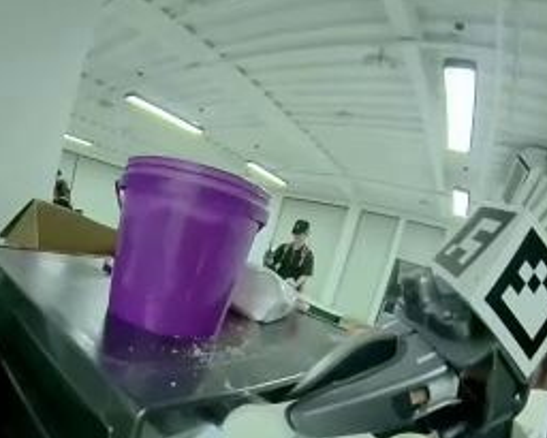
### What is the distance between the white scoop seen at (242, 436) and the point at (157, 332), measured point to point, in cm?
About 14.2 centimeters

### Which is the more distant of the white scoop seen at (242, 436) and the point at (157, 332)?
The point at (157, 332)

### For my depth test, please say which of the point at (261, 101) and the point at (43, 231) is the farther object.
The point at (261, 101)

### Say the depth of the point at (18, 110). (in cm)
About 114.0 centimeters

### How far away from the viewer does the point at (118, 293) sit, in cm?
About 29.4 centimeters

